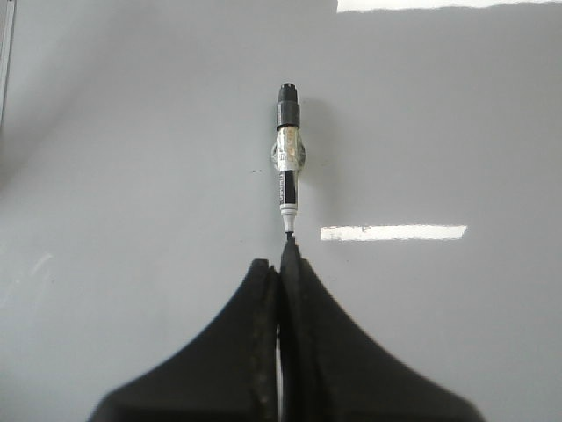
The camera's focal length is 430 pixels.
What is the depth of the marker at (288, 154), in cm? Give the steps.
True span ≈ 13.2 cm
Opposite edges: (288, 83), (288, 238)
Apparent span = 238 − 83 = 155 px
Distance = focal length × true span ÷ apparent span = 430 × 13.2 ÷ 155 = 36.6 cm
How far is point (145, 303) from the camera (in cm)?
36.1
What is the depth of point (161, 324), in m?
0.357
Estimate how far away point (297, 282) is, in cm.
10.4
